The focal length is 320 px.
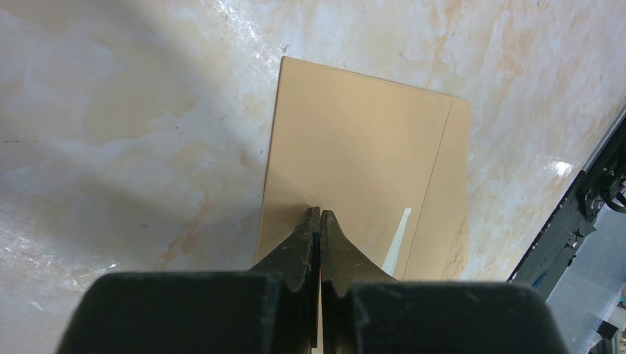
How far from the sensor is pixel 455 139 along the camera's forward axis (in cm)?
19.7

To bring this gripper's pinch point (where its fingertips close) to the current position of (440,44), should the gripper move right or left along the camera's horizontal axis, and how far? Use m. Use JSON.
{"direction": "right", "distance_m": 0.064}

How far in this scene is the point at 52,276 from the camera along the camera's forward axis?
3.97 inches

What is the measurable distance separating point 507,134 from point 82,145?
0.25 m

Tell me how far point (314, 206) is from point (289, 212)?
0.01 metres

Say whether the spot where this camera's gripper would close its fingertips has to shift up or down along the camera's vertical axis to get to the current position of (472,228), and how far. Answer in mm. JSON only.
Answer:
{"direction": "down", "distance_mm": 21}

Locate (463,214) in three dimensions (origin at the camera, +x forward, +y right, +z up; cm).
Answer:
(23.0, 10.6, -2.7)

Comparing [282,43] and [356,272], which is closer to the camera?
[356,272]

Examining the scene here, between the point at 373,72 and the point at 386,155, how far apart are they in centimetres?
4.3

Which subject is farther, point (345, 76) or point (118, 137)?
point (345, 76)

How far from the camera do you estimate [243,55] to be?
113mm

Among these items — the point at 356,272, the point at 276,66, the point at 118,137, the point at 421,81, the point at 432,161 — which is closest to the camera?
the point at 356,272

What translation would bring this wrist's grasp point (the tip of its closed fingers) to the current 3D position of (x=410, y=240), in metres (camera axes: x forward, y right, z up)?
(0.052, 0.059, -0.021)

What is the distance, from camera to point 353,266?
0.266 feet

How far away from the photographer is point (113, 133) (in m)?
0.10

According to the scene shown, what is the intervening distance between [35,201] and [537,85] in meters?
0.29

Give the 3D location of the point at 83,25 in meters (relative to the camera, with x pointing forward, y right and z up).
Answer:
(0.087, -0.065, 0.042)

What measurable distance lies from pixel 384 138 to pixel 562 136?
22.8 cm

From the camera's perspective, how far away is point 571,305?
1.559 ft

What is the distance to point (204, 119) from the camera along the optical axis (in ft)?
0.37

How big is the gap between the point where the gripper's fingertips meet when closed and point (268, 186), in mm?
30

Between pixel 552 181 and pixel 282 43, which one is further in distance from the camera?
pixel 552 181

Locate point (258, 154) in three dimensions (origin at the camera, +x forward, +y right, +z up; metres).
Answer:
(0.128, -0.024, 0.009)

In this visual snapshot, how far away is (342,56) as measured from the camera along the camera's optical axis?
0.14m

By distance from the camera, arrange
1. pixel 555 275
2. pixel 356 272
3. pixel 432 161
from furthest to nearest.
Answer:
pixel 555 275, pixel 432 161, pixel 356 272

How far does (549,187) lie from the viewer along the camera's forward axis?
0.31 meters

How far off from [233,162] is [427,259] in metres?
0.16
